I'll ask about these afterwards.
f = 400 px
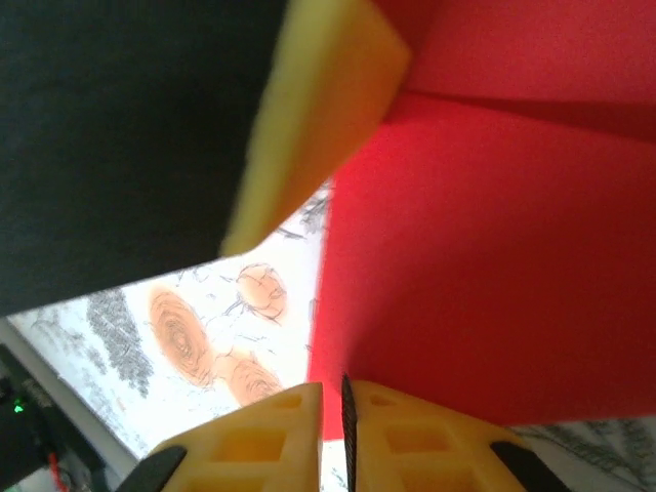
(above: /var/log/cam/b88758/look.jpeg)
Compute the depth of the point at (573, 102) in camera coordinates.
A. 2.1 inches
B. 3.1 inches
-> A.
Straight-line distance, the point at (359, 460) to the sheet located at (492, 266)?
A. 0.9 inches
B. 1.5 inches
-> B.
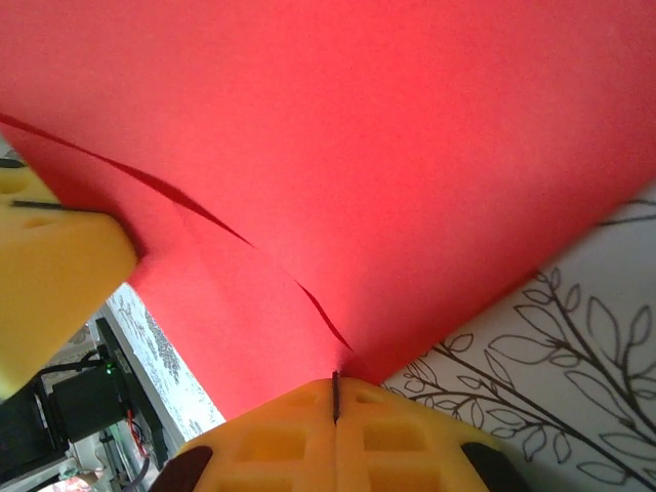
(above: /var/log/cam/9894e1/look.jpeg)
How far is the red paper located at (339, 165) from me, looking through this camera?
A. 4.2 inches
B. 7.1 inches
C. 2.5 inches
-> C.
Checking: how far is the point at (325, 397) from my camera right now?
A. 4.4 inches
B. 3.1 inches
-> B.
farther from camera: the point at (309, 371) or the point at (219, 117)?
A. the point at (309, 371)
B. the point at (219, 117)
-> A.
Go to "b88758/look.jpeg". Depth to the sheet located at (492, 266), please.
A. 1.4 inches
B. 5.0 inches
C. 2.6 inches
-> C.
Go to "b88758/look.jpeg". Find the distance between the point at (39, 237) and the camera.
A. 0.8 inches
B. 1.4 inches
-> B.
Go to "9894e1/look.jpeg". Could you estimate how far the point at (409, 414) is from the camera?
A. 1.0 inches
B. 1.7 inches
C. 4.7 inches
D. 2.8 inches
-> D.
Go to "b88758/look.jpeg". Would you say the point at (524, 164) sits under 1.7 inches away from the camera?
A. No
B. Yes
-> A.
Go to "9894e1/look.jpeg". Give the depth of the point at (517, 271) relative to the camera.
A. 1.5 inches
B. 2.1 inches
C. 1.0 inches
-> B.
